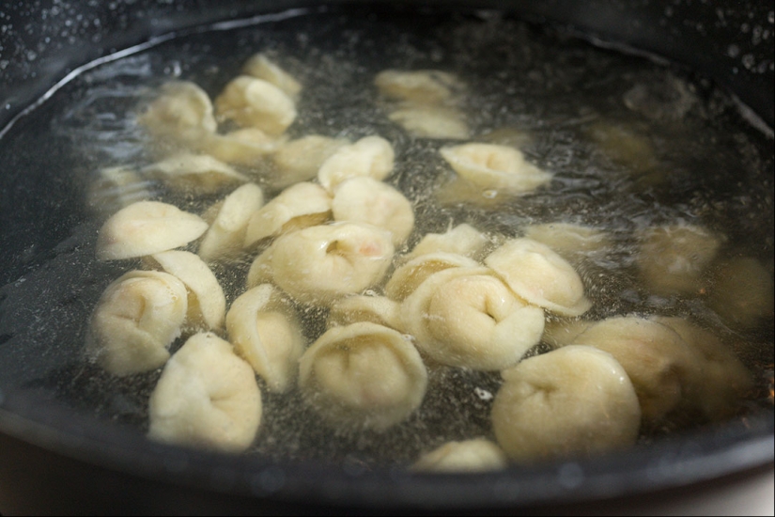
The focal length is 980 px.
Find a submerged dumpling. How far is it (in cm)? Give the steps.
Position in the image: (565, 406)
Endpoints: (492, 415), (637, 397)
Span in pixels = sqrt((637 - 492)^2 + (415 - 397)^2) = 146 px
Actual span: about 3.5 cm
Distance from the camera = focal length * actual span / span in pixels = 980 * 3.5 / 146 = 23.5 cm
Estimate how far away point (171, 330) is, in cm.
25.8
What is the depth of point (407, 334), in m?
0.258
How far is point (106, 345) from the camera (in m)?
0.254
